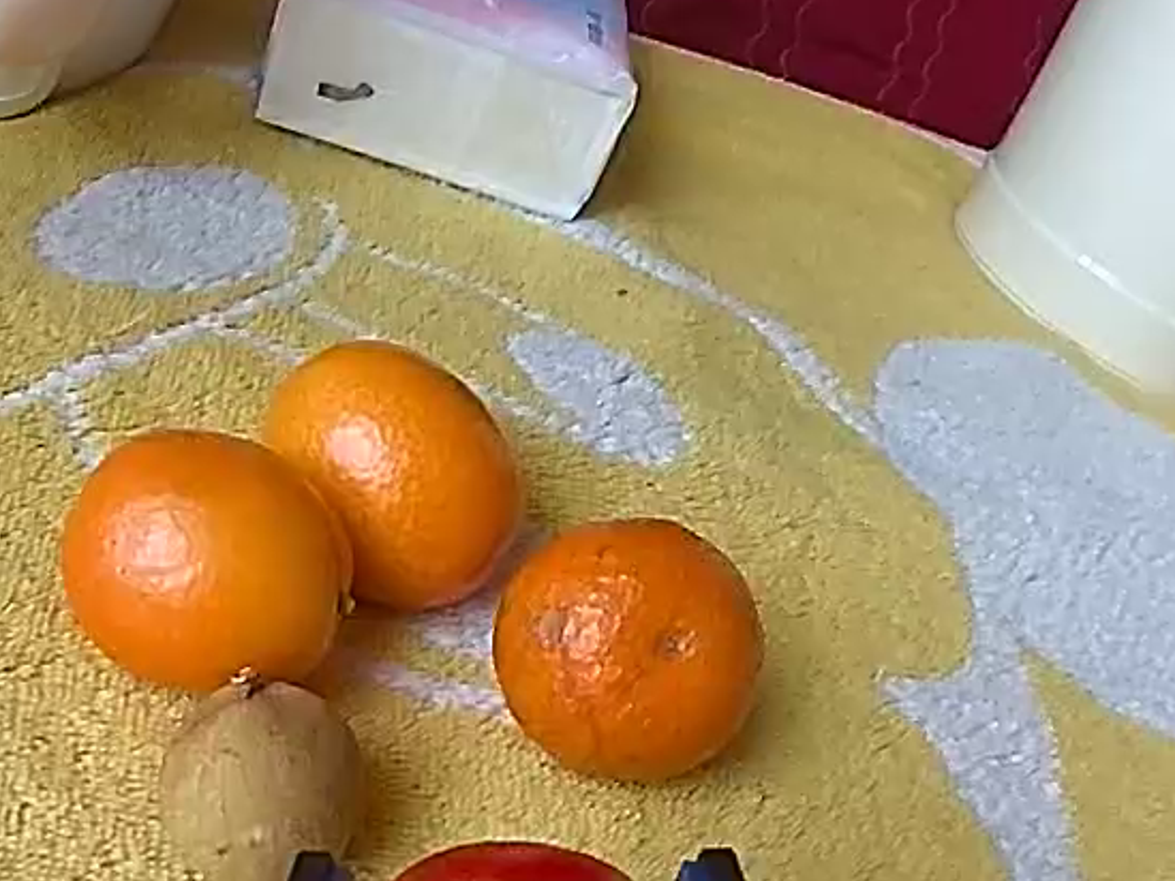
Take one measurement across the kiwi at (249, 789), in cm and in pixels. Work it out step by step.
Physical span: about 2.7 cm
Endpoints: (170, 840), (347, 728)
Apparent span = sqrt((347 - 170)^2 + (840 - 728)^2) = 209 px
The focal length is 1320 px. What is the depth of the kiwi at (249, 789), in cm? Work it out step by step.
Distance from the camera = focal length * physical span / apparent span = 1320 * 2.7 / 209 = 17.1 cm
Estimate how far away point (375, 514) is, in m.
0.20
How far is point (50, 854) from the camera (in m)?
0.16
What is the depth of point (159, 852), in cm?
17.0
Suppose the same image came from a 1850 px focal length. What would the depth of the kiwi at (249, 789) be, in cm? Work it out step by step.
Distance from the camera = focal length * physical span / apparent span = 1850 * 2.7 / 209 = 23.9 cm
